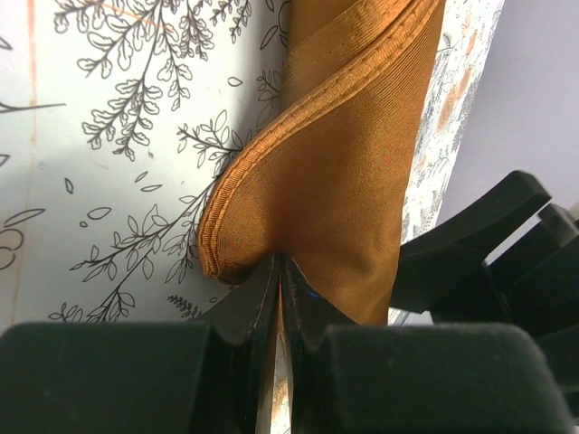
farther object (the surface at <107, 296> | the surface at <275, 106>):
The surface at <275, 106>
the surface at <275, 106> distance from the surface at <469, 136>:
42 centimeters
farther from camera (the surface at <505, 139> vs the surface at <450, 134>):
The surface at <505, 139>
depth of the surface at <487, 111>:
42 centimeters
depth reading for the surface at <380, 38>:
11 centimeters
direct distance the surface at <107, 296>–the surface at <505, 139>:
48 centimeters
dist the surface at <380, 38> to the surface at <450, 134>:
29 centimeters
